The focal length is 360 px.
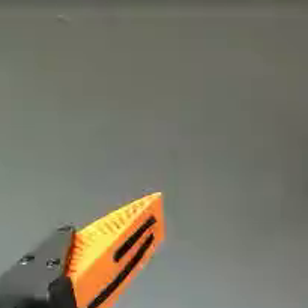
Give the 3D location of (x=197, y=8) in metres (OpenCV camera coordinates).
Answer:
(0.025, -0.092, 0.228)

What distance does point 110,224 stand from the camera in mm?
165

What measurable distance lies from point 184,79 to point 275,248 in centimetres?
18.0

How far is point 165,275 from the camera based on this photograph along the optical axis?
41.6 centimetres

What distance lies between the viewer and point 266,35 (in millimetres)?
216

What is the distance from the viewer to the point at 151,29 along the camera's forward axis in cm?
25.2

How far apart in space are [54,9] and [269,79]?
155 mm

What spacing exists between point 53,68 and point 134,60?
68 mm

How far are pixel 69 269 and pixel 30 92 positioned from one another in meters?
0.22

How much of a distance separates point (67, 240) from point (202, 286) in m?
0.30

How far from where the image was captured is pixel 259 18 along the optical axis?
0.696 ft

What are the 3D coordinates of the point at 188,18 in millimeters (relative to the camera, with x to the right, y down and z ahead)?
(20, -87, 235)

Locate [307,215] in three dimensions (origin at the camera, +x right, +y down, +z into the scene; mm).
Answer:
(125, 55, 288)

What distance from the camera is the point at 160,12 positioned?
24.2cm

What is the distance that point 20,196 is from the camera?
0.42m

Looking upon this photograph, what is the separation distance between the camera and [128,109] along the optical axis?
0.30 m

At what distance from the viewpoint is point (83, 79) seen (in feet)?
0.99

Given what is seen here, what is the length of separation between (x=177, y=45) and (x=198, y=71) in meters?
0.02
